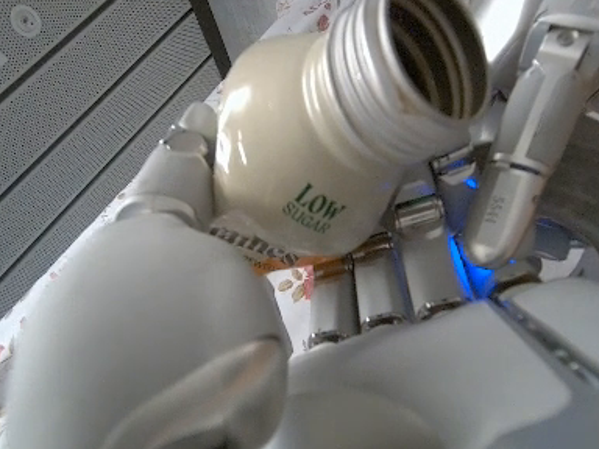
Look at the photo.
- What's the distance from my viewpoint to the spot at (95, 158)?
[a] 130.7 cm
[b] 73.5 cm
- [a] 130.7 cm
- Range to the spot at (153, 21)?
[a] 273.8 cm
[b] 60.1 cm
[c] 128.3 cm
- [c] 128.3 cm
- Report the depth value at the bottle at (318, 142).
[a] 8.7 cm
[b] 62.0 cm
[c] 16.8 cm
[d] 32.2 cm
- [a] 8.7 cm
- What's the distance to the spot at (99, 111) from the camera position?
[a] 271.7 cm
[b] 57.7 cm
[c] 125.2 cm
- [c] 125.2 cm
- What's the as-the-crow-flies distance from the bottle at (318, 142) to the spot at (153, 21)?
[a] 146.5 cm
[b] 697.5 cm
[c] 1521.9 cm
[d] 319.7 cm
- [a] 146.5 cm
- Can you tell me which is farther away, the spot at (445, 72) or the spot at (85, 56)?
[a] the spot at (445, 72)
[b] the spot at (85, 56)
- [b] the spot at (85, 56)
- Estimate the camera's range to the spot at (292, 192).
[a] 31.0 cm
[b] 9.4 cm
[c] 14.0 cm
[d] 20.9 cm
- [b] 9.4 cm
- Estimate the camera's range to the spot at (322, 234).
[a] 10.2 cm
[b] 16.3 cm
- [a] 10.2 cm
